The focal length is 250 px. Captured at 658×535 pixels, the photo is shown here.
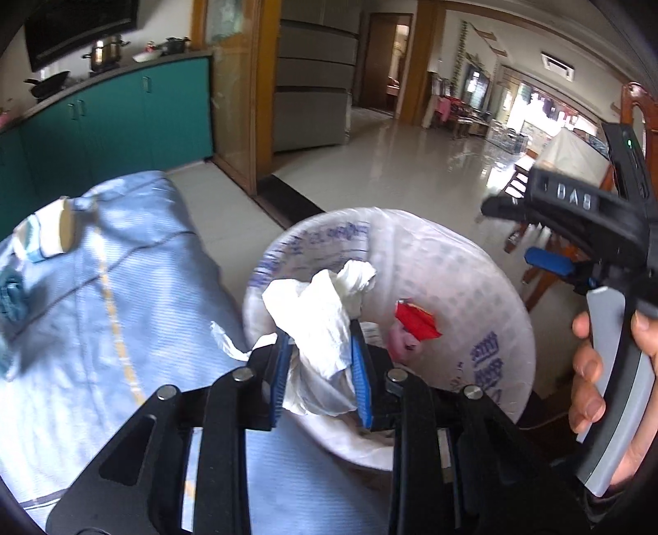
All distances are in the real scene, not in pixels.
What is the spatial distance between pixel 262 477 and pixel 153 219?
0.26 meters

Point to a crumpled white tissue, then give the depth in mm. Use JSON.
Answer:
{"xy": [325, 325], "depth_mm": 106}

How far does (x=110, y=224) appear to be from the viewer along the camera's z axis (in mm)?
219

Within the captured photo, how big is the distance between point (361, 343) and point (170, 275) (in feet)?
0.53

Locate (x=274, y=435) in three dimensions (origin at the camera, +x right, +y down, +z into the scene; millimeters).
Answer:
(-23, 90, 110)

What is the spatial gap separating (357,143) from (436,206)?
110.4 centimetres

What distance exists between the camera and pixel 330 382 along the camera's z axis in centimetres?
9.9

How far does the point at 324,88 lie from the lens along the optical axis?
151.2cm

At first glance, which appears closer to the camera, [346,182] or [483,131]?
[346,182]

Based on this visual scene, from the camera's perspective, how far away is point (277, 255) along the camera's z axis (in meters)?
0.23

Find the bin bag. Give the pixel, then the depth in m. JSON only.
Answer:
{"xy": [473, 264], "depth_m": 0.274}

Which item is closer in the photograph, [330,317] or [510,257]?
[330,317]

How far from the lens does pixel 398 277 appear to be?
0.35 m

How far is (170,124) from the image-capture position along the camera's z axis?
117.6 centimetres

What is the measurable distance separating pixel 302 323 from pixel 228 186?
1387mm

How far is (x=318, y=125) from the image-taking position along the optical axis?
1.69 metres

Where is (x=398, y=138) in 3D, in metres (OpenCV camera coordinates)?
(0.920, -1.454, 2.548)

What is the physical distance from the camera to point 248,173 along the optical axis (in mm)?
1198

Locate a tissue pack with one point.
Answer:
(45,239)

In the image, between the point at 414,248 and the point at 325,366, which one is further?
the point at 414,248
